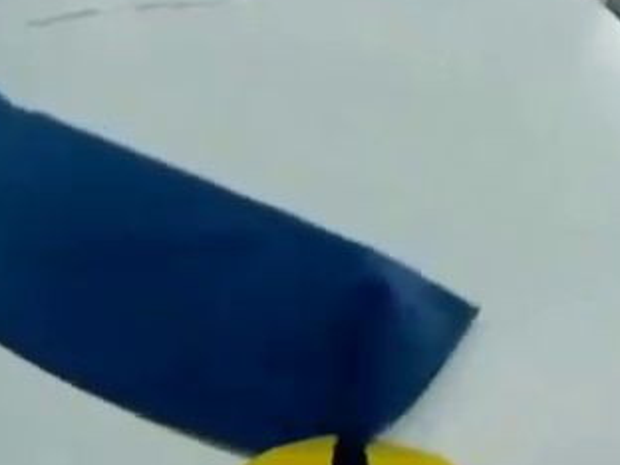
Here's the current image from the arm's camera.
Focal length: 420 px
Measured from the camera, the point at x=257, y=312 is 14 cm away.
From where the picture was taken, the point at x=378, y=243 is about 16 cm away.
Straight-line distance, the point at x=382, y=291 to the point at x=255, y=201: 7 cm.
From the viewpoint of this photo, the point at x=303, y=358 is 13 cm away.
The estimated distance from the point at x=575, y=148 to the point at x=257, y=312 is 20 cm.
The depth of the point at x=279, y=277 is 15 cm.
